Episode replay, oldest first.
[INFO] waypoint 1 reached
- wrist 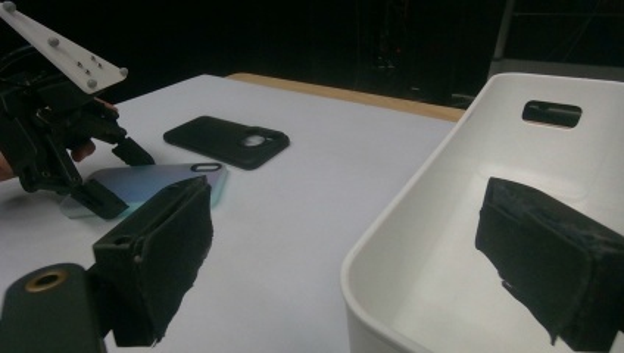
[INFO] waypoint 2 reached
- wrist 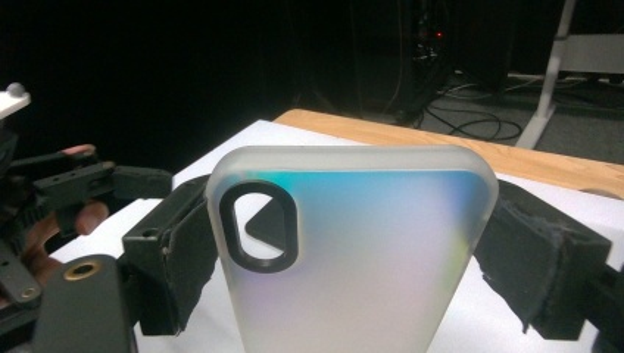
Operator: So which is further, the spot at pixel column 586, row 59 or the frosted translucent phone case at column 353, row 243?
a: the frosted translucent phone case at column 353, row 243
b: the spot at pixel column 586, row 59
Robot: b
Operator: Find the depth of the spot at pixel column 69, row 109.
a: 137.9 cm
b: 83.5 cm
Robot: b
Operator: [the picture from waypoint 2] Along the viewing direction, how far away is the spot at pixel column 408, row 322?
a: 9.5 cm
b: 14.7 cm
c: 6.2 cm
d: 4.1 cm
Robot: a
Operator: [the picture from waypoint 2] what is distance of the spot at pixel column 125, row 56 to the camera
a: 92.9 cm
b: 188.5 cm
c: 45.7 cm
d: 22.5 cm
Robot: a
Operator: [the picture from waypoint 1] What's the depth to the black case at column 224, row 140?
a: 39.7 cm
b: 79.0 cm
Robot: a
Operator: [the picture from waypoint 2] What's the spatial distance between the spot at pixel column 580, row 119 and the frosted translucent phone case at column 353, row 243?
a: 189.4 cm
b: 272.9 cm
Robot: a
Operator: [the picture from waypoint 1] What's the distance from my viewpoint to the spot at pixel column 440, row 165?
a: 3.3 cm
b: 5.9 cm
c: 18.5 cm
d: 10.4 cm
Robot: c
